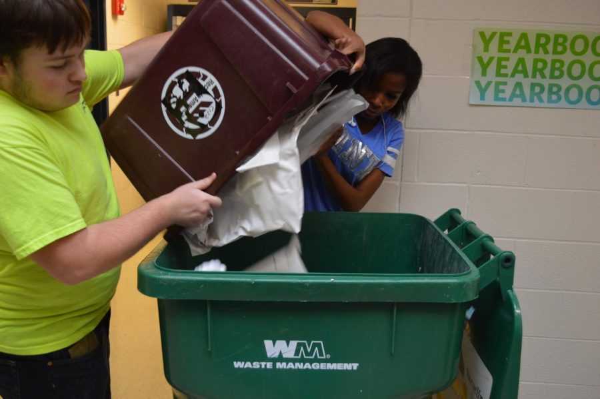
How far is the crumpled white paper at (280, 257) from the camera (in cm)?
129.6
